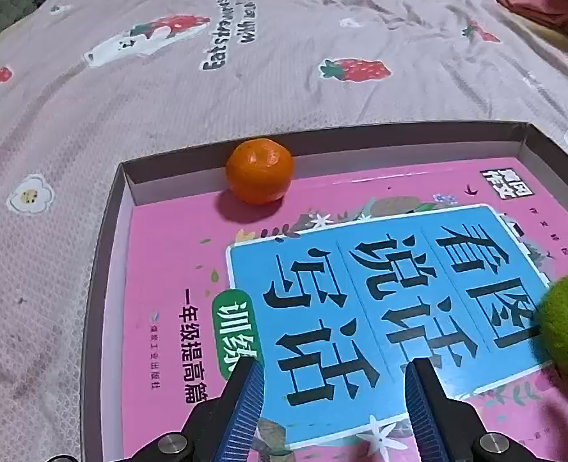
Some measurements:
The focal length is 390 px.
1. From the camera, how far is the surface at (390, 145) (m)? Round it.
0.26
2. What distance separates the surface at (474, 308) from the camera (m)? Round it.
0.18
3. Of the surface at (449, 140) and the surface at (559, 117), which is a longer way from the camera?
surface at (559, 117)
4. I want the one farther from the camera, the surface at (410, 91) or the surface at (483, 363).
surface at (410, 91)
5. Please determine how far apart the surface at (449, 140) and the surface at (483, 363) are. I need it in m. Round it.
0.17
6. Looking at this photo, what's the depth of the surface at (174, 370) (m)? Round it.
0.16
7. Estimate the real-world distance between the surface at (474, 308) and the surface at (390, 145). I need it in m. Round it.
0.13
